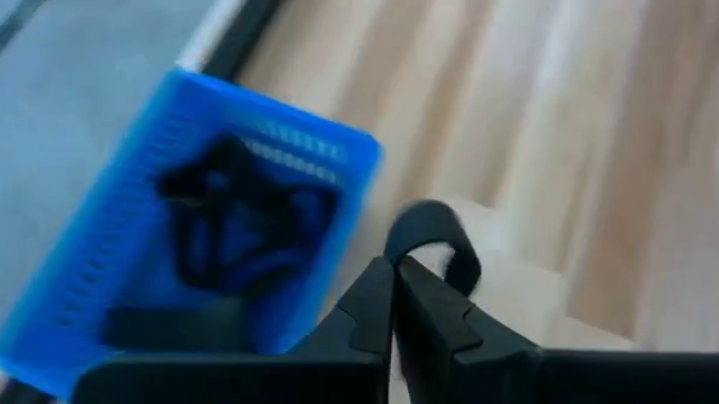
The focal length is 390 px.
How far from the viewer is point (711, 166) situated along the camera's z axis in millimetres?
238

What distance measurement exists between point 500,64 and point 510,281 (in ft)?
0.471

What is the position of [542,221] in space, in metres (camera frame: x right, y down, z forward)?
(0.107, 0.012, 0.228)

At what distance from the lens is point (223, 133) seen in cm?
20.4

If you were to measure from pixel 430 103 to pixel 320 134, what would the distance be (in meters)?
0.095

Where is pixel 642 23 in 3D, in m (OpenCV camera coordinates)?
(0.197, -0.124, 0.272)

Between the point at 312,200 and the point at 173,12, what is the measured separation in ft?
3.436

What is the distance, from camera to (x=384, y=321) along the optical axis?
68 mm

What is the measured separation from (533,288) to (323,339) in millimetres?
188

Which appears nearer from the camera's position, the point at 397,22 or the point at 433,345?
the point at 433,345

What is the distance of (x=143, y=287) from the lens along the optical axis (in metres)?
0.211

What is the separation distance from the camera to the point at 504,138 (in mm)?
245

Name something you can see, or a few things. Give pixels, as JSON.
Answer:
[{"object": "black rubber band", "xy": [433, 232]}]

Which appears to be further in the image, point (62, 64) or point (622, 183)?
point (62, 64)

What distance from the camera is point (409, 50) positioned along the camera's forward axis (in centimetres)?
26.6

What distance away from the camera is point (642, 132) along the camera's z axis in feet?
0.808

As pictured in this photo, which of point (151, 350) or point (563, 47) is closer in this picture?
point (151, 350)

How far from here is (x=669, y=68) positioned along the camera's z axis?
0.261 metres
